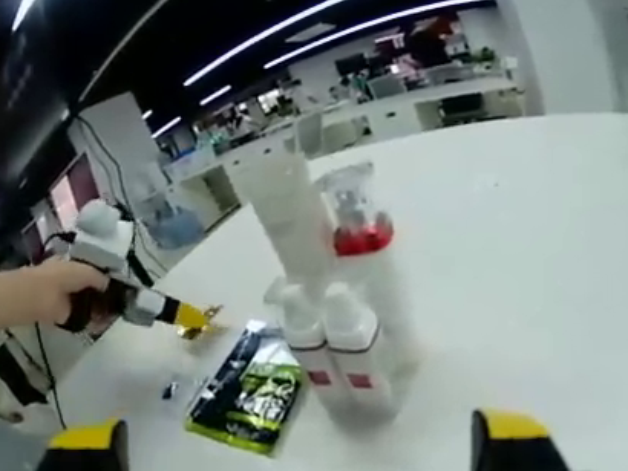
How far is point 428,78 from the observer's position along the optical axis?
130.61 inches

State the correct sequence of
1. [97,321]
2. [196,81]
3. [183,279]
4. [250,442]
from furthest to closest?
[196,81] > [183,279] > [97,321] > [250,442]

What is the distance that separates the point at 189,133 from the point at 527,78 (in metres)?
5.015

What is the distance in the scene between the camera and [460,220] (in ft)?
1.393

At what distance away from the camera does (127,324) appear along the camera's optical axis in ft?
1.771

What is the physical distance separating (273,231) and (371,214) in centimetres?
7.4

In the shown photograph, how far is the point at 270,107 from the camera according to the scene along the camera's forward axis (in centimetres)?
524.3

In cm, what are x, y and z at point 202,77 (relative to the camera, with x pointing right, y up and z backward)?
(-187.7, 283.9, -492.1)

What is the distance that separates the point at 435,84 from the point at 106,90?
14.819ft

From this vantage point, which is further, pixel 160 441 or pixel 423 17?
pixel 423 17

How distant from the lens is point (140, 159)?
3.954m

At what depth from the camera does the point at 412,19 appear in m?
4.282

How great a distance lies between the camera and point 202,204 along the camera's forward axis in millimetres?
3779

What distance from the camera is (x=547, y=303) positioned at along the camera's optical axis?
0.235 metres

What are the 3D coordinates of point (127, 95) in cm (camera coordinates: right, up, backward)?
(-274.5, 223.0, -395.9)

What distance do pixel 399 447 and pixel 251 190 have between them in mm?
210

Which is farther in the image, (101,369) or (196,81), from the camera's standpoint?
(196,81)

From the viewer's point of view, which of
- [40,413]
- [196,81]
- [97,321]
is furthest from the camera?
[196,81]

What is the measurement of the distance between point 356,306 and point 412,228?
310 mm

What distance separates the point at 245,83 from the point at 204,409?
5.681 metres

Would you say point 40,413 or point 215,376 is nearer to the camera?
point 215,376

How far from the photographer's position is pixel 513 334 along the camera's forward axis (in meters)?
0.225

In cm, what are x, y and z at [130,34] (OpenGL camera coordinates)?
(-195.1, 233.3, -262.7)
